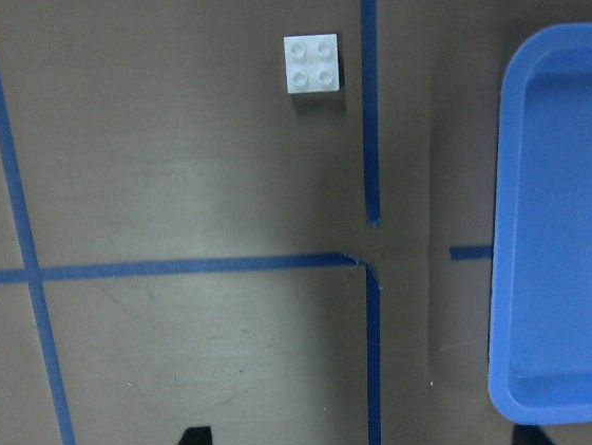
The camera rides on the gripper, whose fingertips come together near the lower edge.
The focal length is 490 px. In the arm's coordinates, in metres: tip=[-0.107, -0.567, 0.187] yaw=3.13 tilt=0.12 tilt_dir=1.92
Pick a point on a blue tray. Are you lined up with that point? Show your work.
Blue tray: at (575, 314)
Going straight down, the gripper lands at: (333, 274)
Gap right in the picture ≈ 0.182 m
Gap up in the picture ≈ -0.037 m
Picture right, in the arm's axes = (cos(yaw), sin(yaw)) = (cos(3.13), sin(3.13)) = (-1.000, 0.012)
Picture up, in the arm's axes = (-sin(yaw), cos(yaw)) = (-0.012, -1.000)
Move = gap right * picture right + gap up * picture up = 0.182 * (-1.000, 0.012) + (-0.037) * (-0.012, -1.000) = (-0.182, 0.039) m
New position = tip + move = (-0.107, -0.567) + (-0.182, 0.039) = (-0.289, -0.528) m
Length of the move = sqrt((-0.182)^2 + 0.039^2) = 0.186 m
Lined up (within 0.02 m)? 0.186 >= 0.02, so no
